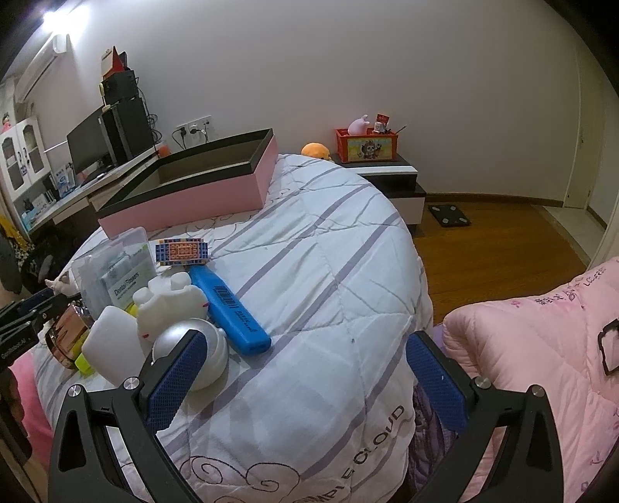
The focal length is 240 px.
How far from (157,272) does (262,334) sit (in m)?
0.150

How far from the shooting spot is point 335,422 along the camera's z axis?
0.349 feet

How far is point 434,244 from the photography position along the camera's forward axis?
1236 millimetres

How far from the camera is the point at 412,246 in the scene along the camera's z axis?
210 millimetres

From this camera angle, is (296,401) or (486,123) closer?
(296,401)

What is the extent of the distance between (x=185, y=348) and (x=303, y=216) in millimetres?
187

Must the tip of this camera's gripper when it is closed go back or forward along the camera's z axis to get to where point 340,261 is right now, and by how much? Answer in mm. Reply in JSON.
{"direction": "forward", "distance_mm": 60}

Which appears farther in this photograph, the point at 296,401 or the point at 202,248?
the point at 202,248

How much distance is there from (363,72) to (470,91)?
0.772m

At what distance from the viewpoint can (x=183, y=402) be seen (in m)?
0.113

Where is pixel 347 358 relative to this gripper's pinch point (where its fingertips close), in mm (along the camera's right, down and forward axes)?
(24, 17, 1)

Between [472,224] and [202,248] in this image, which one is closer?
[202,248]

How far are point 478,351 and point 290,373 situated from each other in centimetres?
31.8

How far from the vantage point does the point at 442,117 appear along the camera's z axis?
1.142 m

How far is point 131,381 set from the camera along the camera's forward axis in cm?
6.2

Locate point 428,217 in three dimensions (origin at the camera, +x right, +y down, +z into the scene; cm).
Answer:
(83.0, -32.0, 142.9)

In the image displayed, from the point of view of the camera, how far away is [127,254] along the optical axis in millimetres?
165

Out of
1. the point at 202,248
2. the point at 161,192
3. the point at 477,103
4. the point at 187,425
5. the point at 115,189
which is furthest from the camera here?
the point at 477,103

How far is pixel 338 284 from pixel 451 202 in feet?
5.990

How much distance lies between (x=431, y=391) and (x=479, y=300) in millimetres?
1154

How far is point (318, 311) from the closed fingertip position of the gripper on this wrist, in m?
0.029

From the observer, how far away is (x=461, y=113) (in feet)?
3.589

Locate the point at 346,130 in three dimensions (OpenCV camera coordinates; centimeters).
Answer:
(25.0, -79.0, 123.1)

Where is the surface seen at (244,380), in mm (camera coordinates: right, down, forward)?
(-35, 67, 124)

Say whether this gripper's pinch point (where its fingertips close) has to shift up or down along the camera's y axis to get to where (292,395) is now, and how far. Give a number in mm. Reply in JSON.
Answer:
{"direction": "down", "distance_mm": 34}

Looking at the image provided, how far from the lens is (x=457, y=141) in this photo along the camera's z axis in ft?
4.065

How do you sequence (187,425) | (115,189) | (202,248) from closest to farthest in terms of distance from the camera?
(187,425), (202,248), (115,189)
